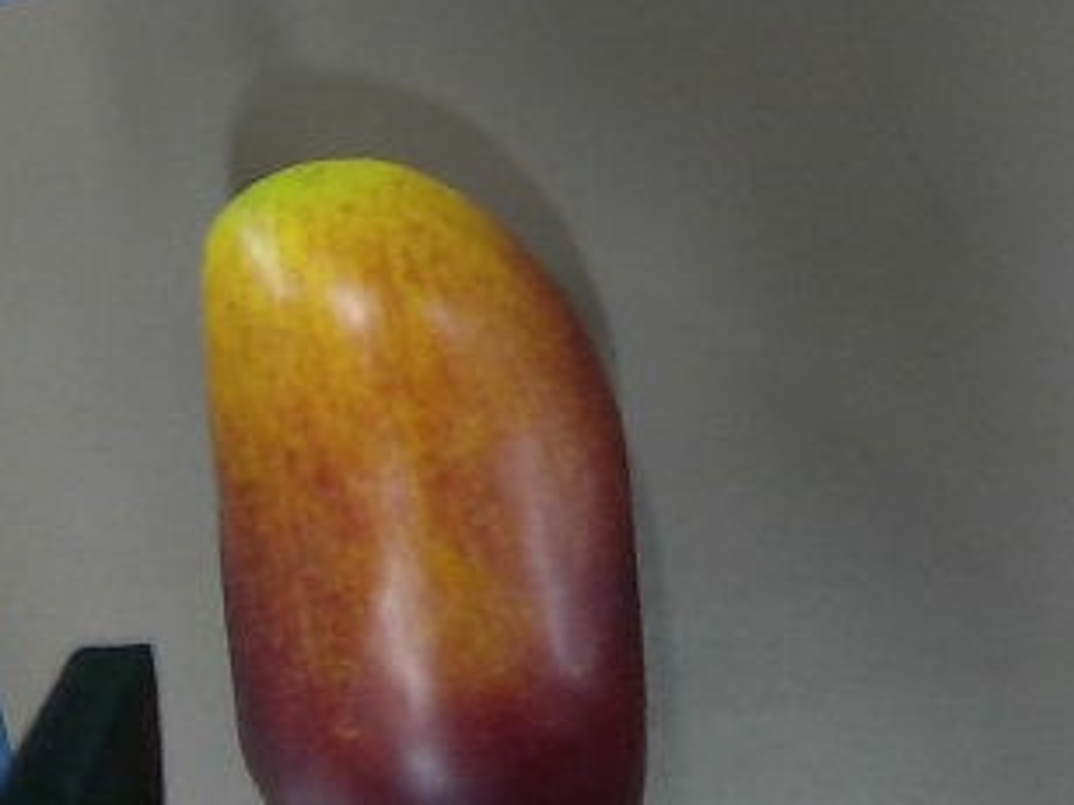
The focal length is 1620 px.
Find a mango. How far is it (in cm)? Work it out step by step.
Pixel: (418, 432)
Edge pixels: (221, 569), (632, 535)
Apparent size = sqrt((632 - 221)^2 + (569 - 535)^2) = 412 px
True size: about 6.2 cm
Distance = focal length * true size / apparent size = 1620 * 6.2 / 412 = 24.4 cm
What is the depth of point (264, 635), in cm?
23.6
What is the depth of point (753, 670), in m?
0.276
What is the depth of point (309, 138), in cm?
26.8
